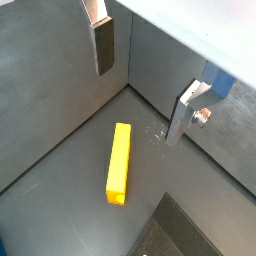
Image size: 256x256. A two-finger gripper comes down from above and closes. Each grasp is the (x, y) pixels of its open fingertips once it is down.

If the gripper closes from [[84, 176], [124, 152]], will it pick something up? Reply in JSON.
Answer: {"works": false, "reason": "finger_hits_object"}

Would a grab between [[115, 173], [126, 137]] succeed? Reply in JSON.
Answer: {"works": false, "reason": "too_narrow"}

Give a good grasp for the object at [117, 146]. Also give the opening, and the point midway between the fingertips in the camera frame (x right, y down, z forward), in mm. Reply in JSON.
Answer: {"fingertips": [[106, 163], [133, 167]], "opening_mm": 50, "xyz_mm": [-9, 50, 291]}

